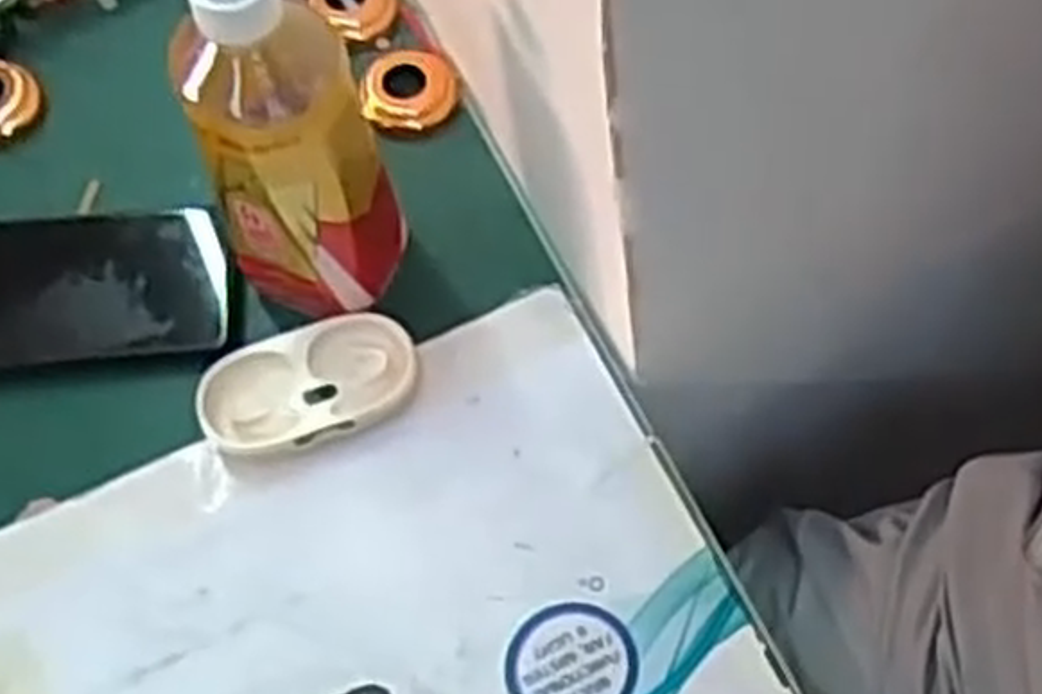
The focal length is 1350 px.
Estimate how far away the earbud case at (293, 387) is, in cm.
61.0
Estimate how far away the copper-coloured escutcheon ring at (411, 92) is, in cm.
68.6
